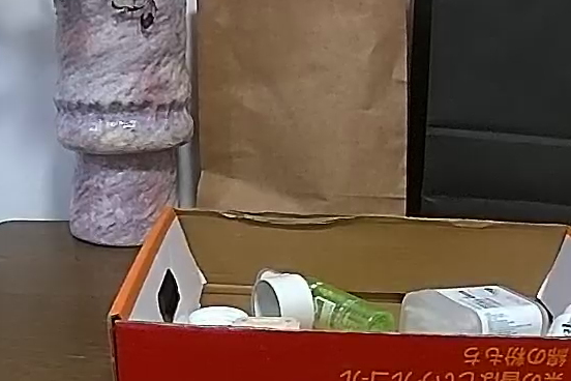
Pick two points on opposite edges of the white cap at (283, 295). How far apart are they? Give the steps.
Actual size ~ 4.4 cm
Endpoints: (253, 287), (314, 304)
Size in pixels = sqrt((314 - 253)**2 + (304 - 287)**2) = 63 px
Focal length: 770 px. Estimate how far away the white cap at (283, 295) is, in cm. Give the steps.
Distance from the camera = focal length * actual size / size in pixels = 770 * 4.4 / 63 = 53.8 cm
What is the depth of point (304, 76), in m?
0.71
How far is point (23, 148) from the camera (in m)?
0.83
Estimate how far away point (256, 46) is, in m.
0.72
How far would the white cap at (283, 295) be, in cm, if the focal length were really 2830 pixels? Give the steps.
Distance from the camera = focal length * actual size / size in pixels = 2830 * 4.4 / 63 = 197.7 cm
